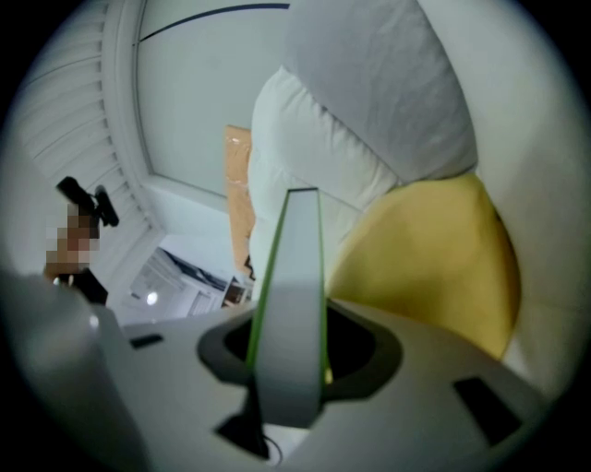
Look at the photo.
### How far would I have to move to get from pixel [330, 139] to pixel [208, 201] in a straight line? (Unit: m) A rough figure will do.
1.57m

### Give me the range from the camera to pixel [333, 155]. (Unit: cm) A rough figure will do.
22cm

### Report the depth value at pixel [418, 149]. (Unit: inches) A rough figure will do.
4in

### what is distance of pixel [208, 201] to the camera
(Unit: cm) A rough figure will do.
135cm

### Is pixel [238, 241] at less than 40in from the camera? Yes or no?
No

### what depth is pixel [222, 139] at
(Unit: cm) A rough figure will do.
99cm

